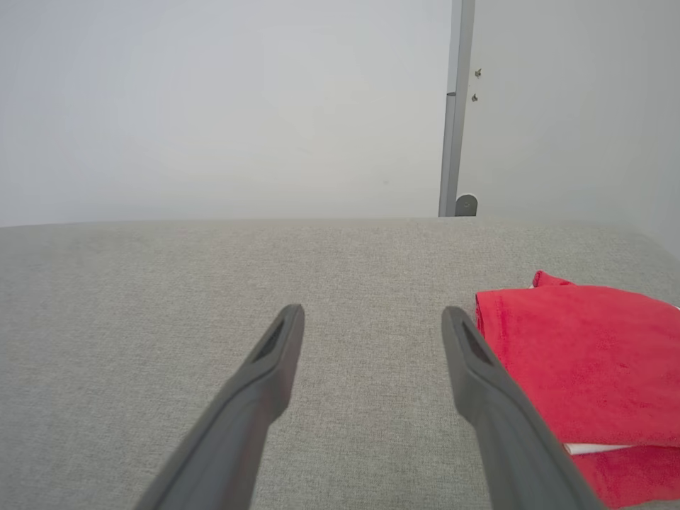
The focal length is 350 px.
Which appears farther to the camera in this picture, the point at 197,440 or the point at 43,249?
the point at 43,249

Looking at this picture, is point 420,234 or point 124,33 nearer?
point 420,234

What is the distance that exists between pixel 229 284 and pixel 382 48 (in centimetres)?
41.6

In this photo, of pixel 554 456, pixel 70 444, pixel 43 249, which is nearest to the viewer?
pixel 554 456

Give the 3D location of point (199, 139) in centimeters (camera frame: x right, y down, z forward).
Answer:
(-25.5, -21.0, 65.7)

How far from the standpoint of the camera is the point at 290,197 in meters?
0.707

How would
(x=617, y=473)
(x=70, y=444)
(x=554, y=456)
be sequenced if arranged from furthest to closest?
(x=70, y=444) → (x=617, y=473) → (x=554, y=456)

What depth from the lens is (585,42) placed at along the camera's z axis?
541mm

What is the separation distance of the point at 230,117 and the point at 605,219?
78.6cm

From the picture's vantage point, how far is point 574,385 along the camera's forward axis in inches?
8.42

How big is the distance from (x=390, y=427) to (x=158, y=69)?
0.641 metres

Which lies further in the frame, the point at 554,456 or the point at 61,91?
the point at 61,91

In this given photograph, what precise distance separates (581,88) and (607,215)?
0.935ft

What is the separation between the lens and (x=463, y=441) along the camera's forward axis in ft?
0.724

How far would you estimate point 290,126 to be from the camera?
0.621 meters

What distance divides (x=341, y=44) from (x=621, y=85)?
0.495m

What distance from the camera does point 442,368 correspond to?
10.30 inches

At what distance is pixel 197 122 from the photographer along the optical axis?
64.0 cm

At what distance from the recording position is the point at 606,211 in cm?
70.3

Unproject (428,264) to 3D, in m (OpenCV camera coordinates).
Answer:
(0.092, 0.010, 0.360)

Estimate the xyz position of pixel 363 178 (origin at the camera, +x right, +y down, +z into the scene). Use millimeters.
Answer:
(44, -145, 660)

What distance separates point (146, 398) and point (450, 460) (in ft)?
0.731

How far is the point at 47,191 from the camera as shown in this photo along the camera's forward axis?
770mm
